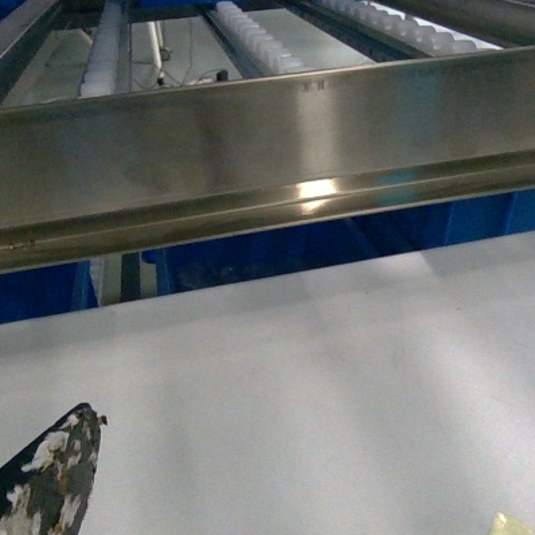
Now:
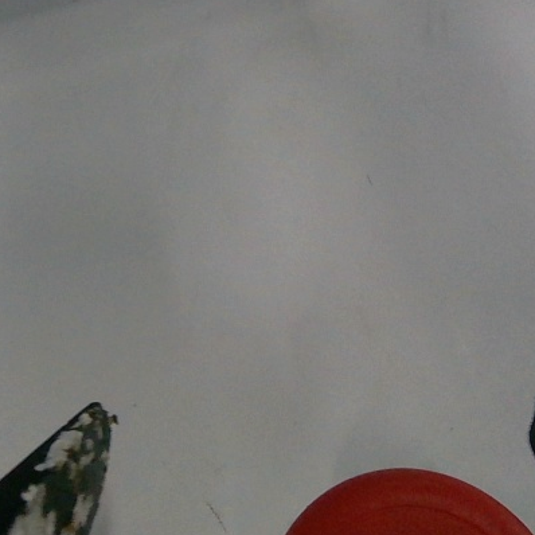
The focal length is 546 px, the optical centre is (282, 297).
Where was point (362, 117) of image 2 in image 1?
[359, 408]
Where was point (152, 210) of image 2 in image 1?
[243, 458]
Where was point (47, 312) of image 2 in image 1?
[186, 518]
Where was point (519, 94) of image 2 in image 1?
[444, 399]
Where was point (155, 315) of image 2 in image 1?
[248, 523]
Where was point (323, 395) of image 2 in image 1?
out of view
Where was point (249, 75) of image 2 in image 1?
[295, 377]
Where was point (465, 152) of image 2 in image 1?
[416, 433]
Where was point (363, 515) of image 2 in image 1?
out of view
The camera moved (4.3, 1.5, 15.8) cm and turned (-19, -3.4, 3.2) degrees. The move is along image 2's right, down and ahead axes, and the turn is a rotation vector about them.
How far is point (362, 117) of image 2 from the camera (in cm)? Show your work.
Same point in image 1: (359, 408)
Lens distortion: small
Without the rotation = (359, 408) rotated by (19, 3.4, -3.2) degrees = (393, 220)
Parallax in y = 220 - 117 = 103 px
Pixels from centre = 220 - 297 = -77 px
Depth = (focal length * move down - pixels from centre * move ahead) / parallax = (546 * 1.5 - (-77) * 15.8) / 103 = (819 - (-1216.6)) / 103 = 2035.6 / 103 = 19.8 cm
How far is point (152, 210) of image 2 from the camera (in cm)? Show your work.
Same point in image 1: (243, 458)
Lens distortion: small
Without the rotation = (243, 458) rotated by (19, 3.4, -3.2) degrees = (280, 273)
Parallax in x = 280 - 152 = 128 px
Pixels from centre = 280 - 282 = -2 px
Depth = (focal length * move right - pixels from centre * move ahead) / parallax = (546 * 4.3 - (-2) * 15.8) / 128 = (2347.8 - (-31.6)) / 128 = 2379.4 / 128 = 18.6 cm
